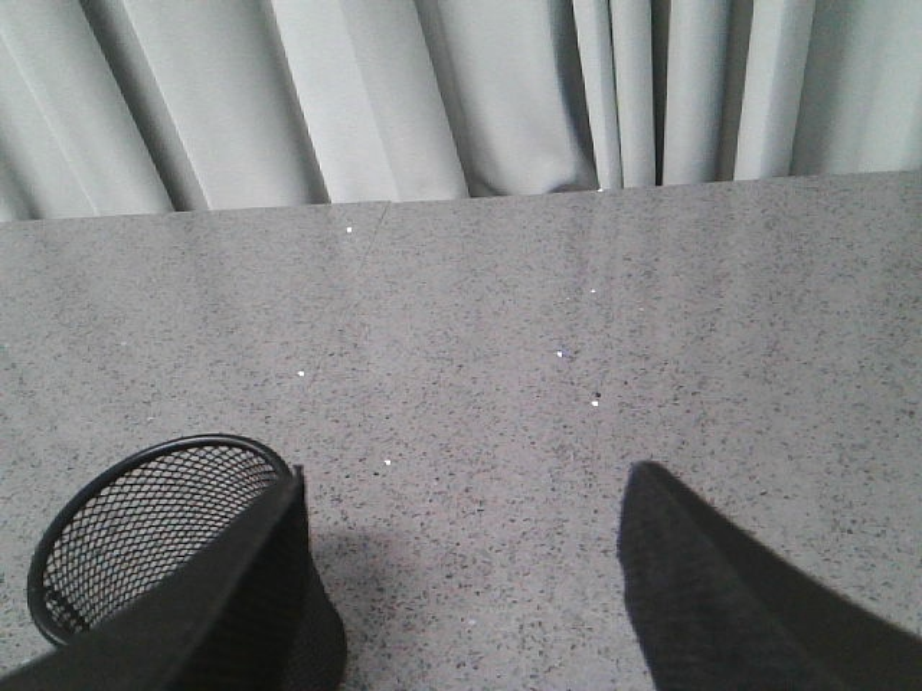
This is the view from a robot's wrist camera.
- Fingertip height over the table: 18.7 cm
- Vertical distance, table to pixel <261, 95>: 9.7 cm
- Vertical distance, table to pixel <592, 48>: 11.2 cm
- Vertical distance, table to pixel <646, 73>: 8.6 cm
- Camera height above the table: 28.3 cm
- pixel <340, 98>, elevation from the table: 9.1 cm
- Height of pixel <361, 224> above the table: 0.0 cm
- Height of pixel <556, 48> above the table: 11.2 cm
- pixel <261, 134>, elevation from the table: 6.4 cm
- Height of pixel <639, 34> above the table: 11.8 cm
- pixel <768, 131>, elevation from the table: 3.3 cm
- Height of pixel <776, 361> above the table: 0.0 cm
